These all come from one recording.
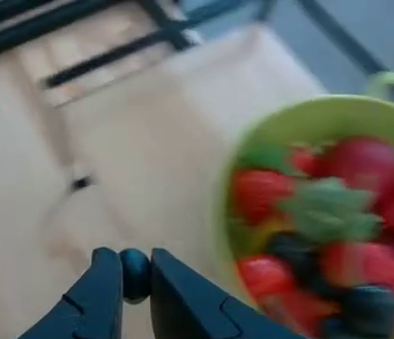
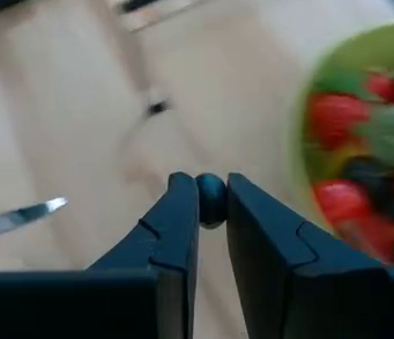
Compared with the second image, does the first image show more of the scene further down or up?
up

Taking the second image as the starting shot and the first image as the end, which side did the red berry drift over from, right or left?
right

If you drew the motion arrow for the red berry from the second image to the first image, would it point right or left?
left

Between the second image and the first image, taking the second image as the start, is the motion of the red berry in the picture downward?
yes

